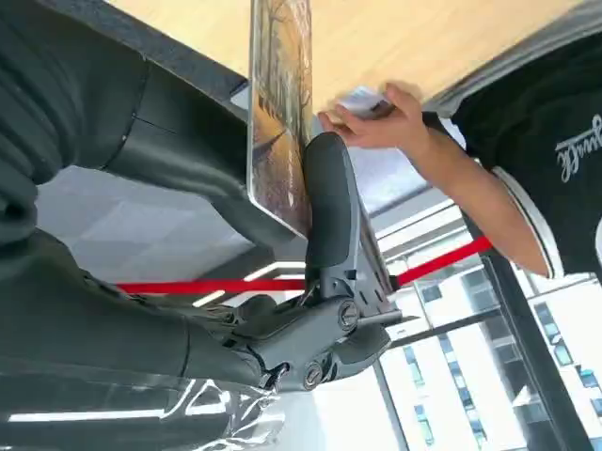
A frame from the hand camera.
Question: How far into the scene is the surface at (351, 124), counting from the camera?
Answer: Roughly 58.4 centimeters

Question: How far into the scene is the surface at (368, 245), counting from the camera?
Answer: Roughly 176.1 centimeters

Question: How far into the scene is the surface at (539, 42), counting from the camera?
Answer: Roughly 58.6 centimeters

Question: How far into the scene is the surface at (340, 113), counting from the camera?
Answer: Roughly 57.9 centimeters

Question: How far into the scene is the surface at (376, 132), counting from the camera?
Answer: Roughly 58.9 centimeters

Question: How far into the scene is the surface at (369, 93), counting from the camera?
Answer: Roughly 57.4 centimeters

